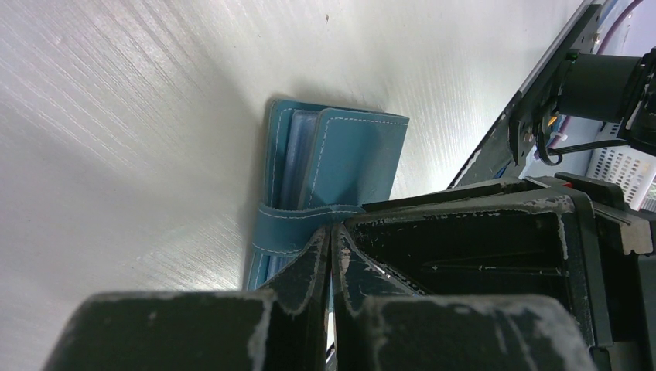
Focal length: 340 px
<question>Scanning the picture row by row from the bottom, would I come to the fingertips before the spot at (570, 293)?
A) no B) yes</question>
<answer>A</answer>
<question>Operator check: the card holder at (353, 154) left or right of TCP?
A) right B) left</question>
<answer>A</answer>
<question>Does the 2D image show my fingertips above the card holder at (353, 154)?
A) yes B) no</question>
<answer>B</answer>
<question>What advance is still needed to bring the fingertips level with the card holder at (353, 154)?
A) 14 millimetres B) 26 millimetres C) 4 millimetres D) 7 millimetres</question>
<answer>B</answer>
